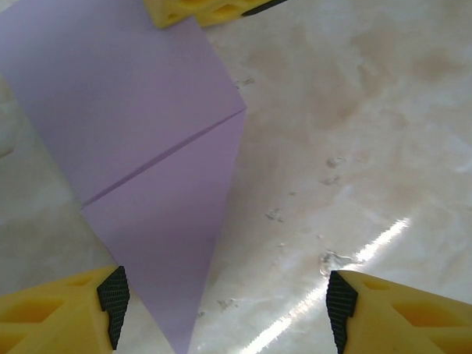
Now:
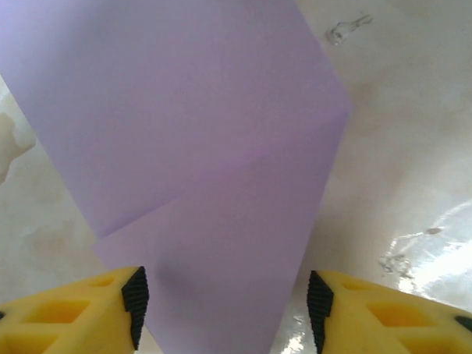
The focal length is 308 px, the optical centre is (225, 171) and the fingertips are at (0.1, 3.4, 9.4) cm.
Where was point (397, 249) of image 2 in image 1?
[275, 206]
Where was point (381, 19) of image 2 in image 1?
[258, 81]
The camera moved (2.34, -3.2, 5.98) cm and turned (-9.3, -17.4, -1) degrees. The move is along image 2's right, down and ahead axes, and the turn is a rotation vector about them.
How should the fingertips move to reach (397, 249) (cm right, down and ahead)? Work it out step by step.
Match in image 1: (275, 206)
Lens distortion: small
Corrected for the turn = (275, 206) rotated by (9.3, 17.4, 1) degrees = (379, 158)
Shift in y = 158 - 249 = -91 px
Pixels from centre = 158 - 171 = -13 px
Depth = (focal length * move down - pixels from centre * move ahead) / shift = (308 * (-3.2) - (-13) * 5.98) / (-91) = (-985.6 - (-77.74)) / (-91) = -907.86 / (-91) = 10.0 cm
Right of the camera = (x - centre x) * depth / focal length = (397 - 225) * 10.0 / 308 = 5.6 cm
Down from the camera = (y - centre y) * depth / focal length = (249 - 171) * 10.0 / 308 = 2.5 cm
Offset = (right, down, depth) - fingertips = (5.6, 2.5, 10.0) - (0.1, 3.4, 9.4) = (5.5, -0.9, 0.6) cm
Would the fingertips close on that exact spot? no
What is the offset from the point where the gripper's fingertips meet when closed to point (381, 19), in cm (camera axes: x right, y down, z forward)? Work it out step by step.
Match in image 1: (258, 81)
Lens distortion: small, but the shift is too small to rely on once the turn is undone
Estimated depth: about 9.6 cm
Right of the camera = (x - centre x) * depth / focal length = (381 - 225) * 9.6 / 308 = 4.9 cm
Down from the camera = (y - centre y) * depth / focal length = (19 - 171) * 9.6 / 308 = -4.7 cm
Offset = (right, down, depth) - fingertips = (4.9, -4.7, 9.6) - (0.1, 3.4, 9.4) = (4.8, -8.1, 0.2) cm
Would the fingertips close on that exact spot? no
